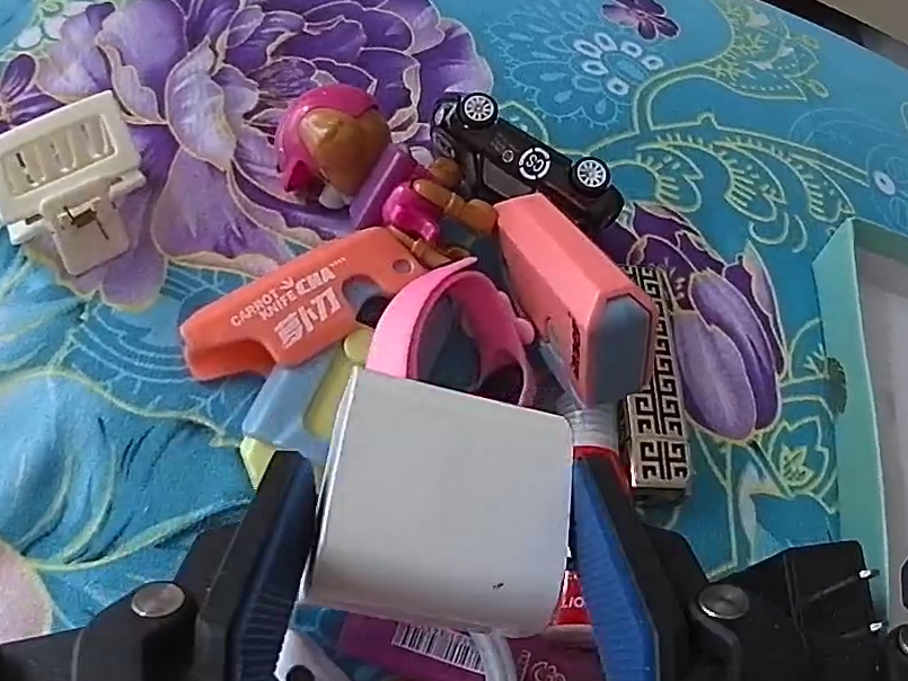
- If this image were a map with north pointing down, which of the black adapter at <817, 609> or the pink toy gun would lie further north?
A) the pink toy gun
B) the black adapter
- B
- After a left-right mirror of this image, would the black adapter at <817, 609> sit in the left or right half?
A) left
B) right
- A
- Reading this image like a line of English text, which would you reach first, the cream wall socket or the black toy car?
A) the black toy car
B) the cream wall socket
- B
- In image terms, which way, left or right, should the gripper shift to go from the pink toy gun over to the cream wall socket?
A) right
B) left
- B
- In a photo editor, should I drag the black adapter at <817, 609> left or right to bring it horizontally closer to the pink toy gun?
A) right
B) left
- B
